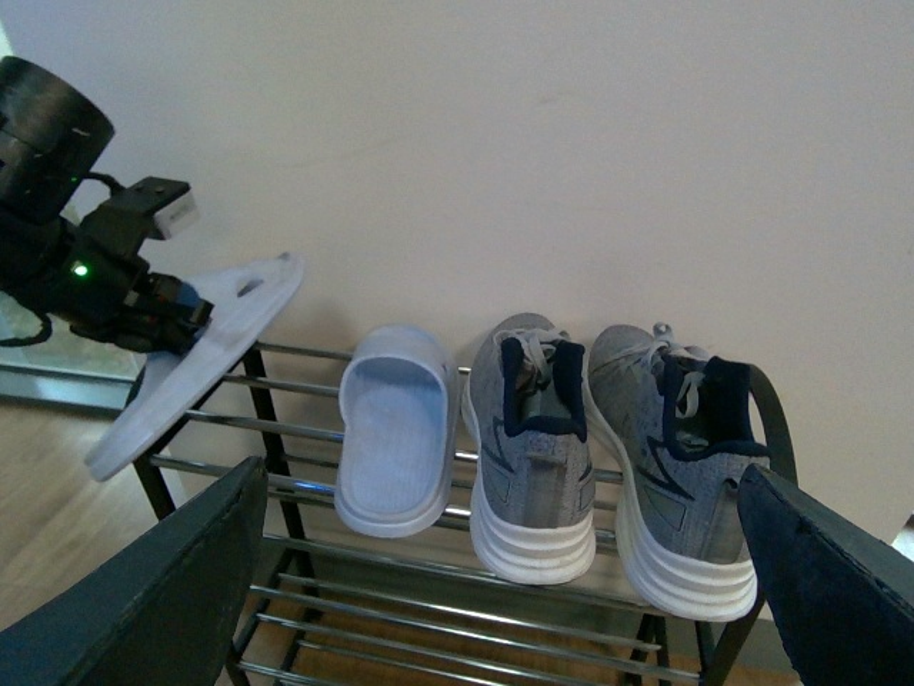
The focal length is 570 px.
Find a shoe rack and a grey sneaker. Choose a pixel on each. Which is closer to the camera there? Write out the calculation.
Shoe rack: at (296, 636), depth ≈ 81.6 cm
Grey sneaker: at (531, 520), depth ≈ 33.8 cm
Compare the depths: 33.8 < 81.6
Answer: grey sneaker
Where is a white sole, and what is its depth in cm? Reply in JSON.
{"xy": [521, 553], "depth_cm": 33.9}
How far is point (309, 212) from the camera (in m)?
0.517
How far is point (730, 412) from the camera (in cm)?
31.9
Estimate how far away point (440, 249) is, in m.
0.513
